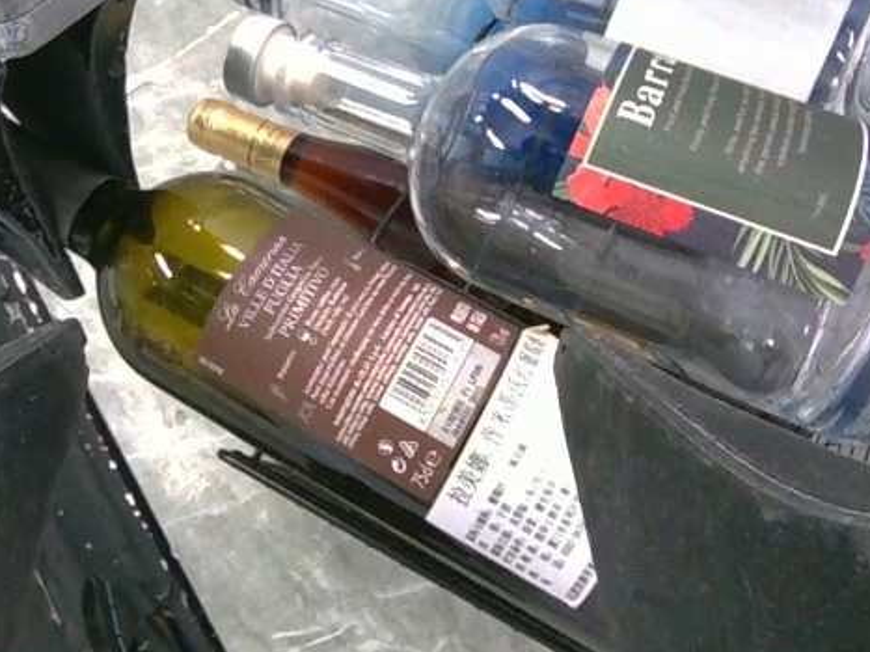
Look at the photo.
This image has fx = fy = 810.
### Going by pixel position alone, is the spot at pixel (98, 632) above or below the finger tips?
below

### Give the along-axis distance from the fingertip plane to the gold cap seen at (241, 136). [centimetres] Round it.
23 centimetres

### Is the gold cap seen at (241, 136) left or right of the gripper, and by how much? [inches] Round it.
2 inches to the left

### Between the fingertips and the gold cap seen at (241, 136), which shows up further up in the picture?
the gold cap seen at (241, 136)

